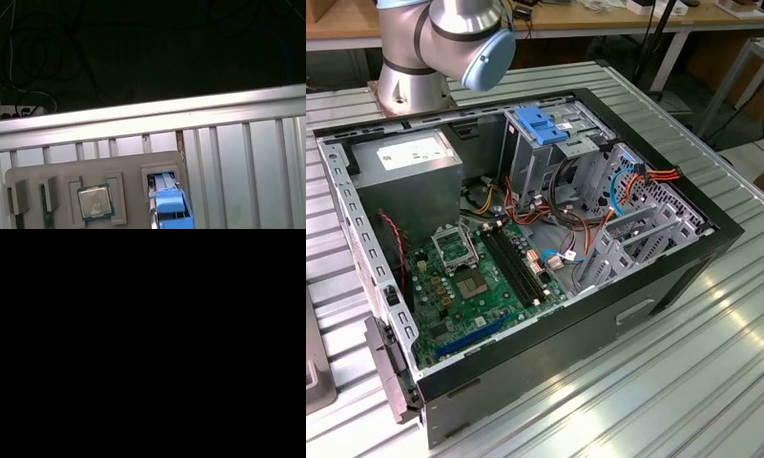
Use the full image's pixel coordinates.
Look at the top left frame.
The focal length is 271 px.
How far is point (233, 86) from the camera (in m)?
1.159
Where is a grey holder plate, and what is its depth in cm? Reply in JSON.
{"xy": [131, 171], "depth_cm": 31.3}
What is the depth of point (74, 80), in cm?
115.4
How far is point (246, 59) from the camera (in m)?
1.157
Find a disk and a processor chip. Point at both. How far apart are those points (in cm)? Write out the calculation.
Disk: pixel (173, 222), depth ~ 16.3 cm
Processor chip: pixel (95, 201), depth ~ 30.2 cm
Offset across the image ~ 7.8 cm
Depth offset = 30.2 - 16.3 = 13.9 cm
Total distance = sqrt(offset across the image**2 + depth offset**2) = sqrt(7.8**2 + 13.9**2) = 15.9 cm
